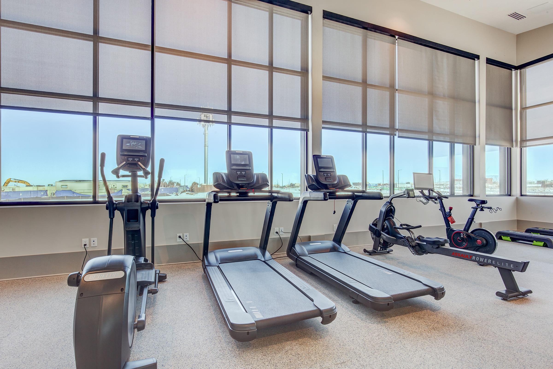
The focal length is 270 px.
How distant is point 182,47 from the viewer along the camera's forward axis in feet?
13.4

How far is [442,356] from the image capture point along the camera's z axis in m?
1.84

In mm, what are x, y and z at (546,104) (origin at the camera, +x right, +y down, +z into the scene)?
(6326, -1870, 6383)

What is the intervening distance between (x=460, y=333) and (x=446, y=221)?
2784 mm

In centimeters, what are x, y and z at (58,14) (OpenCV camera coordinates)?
(-282, -220, 352)

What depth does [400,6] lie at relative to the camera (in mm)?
5500

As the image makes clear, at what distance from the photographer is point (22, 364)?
1.76m

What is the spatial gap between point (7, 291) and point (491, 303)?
497cm

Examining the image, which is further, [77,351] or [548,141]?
[548,141]

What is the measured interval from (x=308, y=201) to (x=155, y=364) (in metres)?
2.84

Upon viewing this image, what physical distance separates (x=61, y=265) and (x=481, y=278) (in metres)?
5.26

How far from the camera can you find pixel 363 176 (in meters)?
5.34

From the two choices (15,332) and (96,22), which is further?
(96,22)

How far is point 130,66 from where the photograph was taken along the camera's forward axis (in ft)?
12.5

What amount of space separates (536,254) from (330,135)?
3988 millimetres

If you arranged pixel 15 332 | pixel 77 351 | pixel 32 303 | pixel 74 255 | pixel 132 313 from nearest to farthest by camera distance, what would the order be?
pixel 77 351 → pixel 132 313 → pixel 15 332 → pixel 32 303 → pixel 74 255

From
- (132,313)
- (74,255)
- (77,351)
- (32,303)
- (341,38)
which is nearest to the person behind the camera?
(77,351)

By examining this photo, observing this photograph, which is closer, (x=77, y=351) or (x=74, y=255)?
(x=77, y=351)

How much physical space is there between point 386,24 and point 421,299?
5099mm

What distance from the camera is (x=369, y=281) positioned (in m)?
2.81

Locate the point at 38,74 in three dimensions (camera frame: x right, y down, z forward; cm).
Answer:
(-298, -137, 341)

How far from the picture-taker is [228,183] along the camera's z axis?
3.37 meters

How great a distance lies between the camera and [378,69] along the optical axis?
5.36 meters
